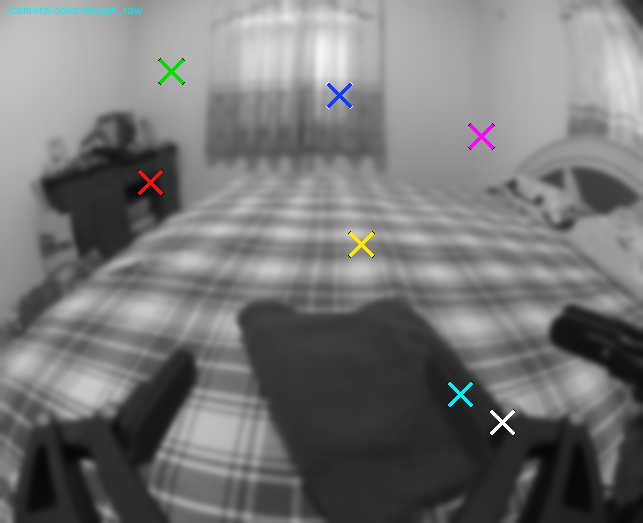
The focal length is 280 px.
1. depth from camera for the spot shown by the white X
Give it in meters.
0.06 m.
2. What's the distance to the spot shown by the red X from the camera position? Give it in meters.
1.88 m.
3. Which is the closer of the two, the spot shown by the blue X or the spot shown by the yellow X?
The spot shown by the yellow X.
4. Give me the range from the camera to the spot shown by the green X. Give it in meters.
1.81 m.
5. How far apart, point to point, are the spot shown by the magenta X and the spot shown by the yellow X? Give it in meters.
2.29 m.
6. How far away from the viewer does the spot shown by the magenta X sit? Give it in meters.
2.03 m.
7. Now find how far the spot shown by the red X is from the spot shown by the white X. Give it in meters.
2.43 m.
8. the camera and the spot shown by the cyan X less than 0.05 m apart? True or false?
False.
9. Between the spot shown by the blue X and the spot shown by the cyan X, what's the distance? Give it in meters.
2.33 m.
